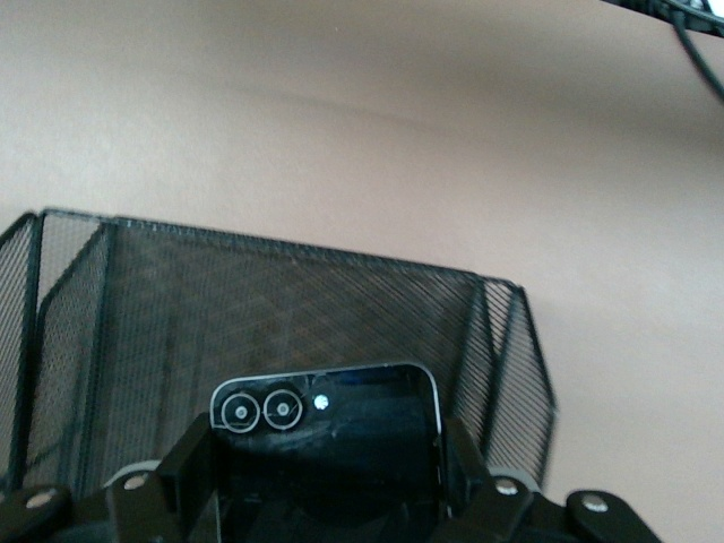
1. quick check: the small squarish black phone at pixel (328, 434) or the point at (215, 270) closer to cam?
The small squarish black phone at pixel (328, 434).
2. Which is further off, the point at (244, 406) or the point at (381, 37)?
The point at (381, 37).
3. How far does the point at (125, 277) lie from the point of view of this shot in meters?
Roughly 0.278 m.
